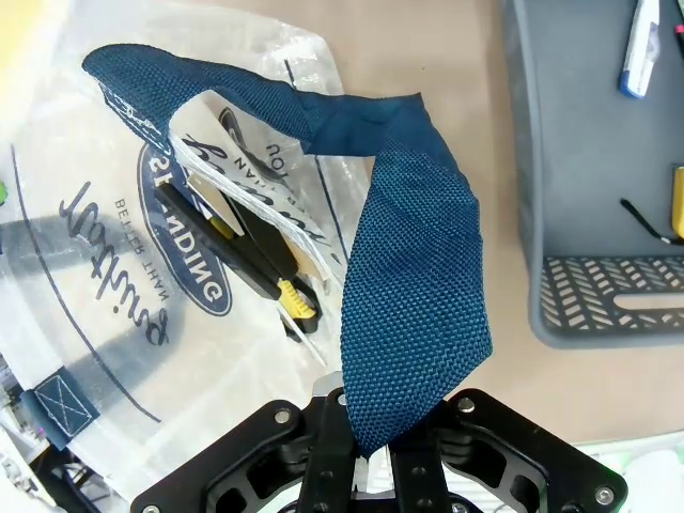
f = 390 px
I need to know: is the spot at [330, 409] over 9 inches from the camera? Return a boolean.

false

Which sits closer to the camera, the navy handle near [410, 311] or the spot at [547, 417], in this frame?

navy handle near [410, 311]

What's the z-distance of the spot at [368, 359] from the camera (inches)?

4

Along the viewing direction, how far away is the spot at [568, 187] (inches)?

11

